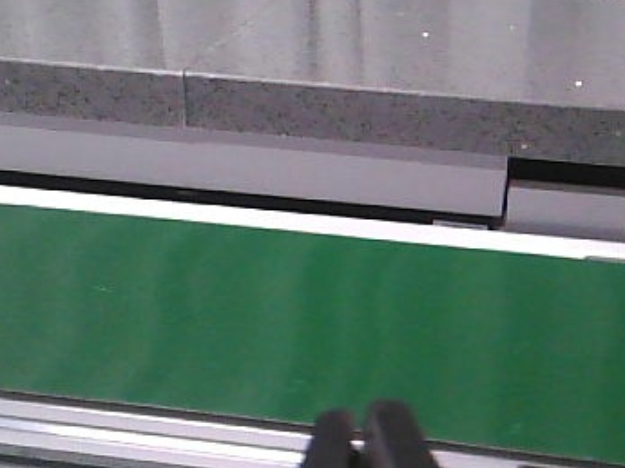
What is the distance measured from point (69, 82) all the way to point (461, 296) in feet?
1.14

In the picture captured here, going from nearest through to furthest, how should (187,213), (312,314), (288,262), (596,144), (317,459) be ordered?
(317,459) < (312,314) < (288,262) < (596,144) < (187,213)

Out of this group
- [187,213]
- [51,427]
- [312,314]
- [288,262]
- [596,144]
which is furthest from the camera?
[187,213]

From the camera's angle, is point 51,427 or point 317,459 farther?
point 51,427

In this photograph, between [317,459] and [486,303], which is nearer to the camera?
[317,459]

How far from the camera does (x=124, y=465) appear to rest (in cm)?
33.6

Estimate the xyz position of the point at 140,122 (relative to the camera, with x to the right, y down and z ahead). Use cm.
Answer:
(-11.8, -7.7, 62.0)

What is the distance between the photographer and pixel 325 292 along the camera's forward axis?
0.39 metres

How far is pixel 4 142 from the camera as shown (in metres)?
0.66

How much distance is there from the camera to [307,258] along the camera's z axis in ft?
1.38

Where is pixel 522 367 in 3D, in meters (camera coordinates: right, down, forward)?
(0.082, 0.052, 0.343)

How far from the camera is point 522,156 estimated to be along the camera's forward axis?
0.58 metres

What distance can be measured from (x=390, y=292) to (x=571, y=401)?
0.326 ft

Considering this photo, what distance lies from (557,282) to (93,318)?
205 millimetres

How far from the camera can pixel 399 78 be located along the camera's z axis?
1.981 ft

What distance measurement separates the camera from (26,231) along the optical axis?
0.44 metres

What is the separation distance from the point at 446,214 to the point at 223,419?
13.56 inches

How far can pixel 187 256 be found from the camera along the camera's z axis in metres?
0.42

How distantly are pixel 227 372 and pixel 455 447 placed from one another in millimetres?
91

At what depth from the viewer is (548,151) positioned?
57.3 cm

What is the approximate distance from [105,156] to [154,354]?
0.33m

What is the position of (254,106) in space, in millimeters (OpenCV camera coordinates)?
(-39, -85, 598)

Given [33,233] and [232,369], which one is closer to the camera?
[232,369]
